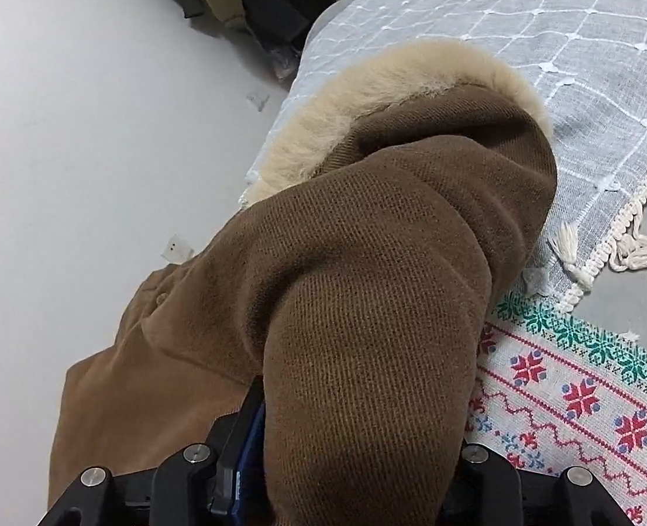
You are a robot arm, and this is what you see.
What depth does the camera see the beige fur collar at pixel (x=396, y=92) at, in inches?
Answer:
Approx. 4.2 inches
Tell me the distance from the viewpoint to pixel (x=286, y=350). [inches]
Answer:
Approx. 3.0 inches
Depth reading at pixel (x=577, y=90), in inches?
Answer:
Approx. 6.7 inches
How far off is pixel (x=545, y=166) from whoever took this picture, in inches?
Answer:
Approx. 4.1 inches
